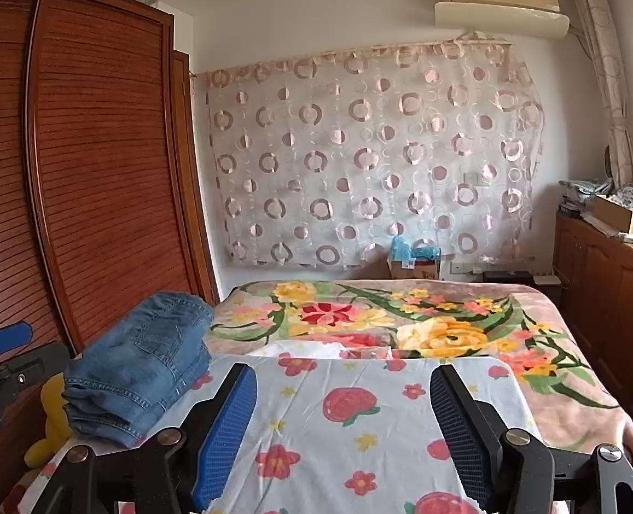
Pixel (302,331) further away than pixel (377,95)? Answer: No.
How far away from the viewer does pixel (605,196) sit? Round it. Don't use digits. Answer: One hundred thirty-three centimetres.
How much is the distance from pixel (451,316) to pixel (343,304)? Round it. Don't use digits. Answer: Forty-four centimetres.
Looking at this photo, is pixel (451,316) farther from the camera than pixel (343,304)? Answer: No.
